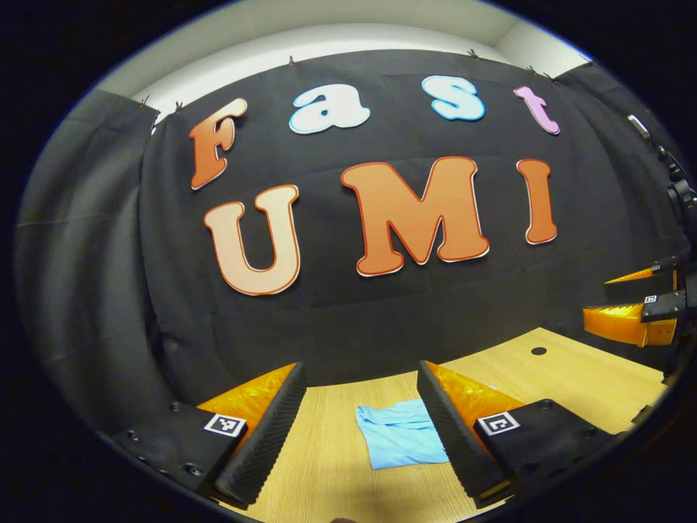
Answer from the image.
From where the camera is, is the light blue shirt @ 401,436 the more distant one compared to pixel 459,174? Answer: No
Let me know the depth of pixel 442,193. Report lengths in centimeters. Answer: 58.4 centimeters from the camera.
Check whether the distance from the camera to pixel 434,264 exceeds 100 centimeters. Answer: No
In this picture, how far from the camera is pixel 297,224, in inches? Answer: Close to 24.9 inches.
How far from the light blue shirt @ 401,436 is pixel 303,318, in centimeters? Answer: That's roughly 45.9 centimeters.
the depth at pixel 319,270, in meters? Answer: I'd estimate 0.637 meters.
